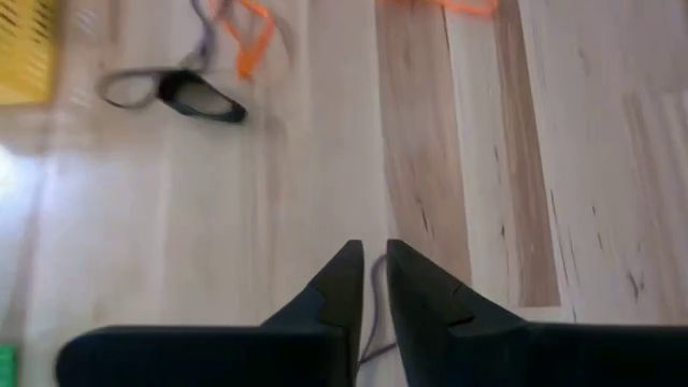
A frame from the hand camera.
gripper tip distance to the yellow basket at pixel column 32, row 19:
28 cm
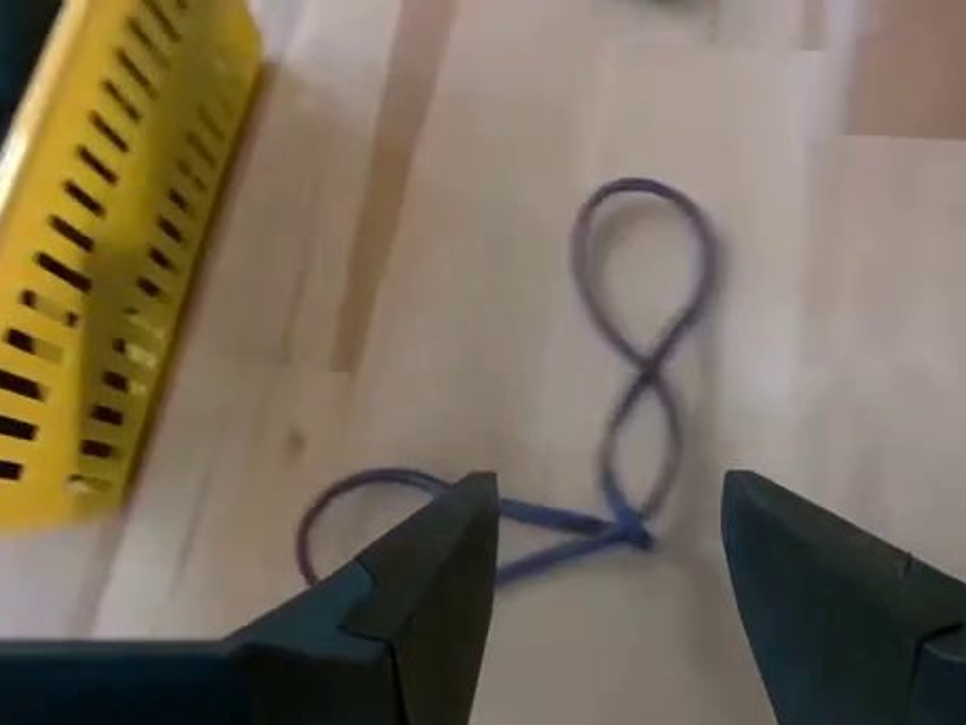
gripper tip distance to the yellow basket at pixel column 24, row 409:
10 cm
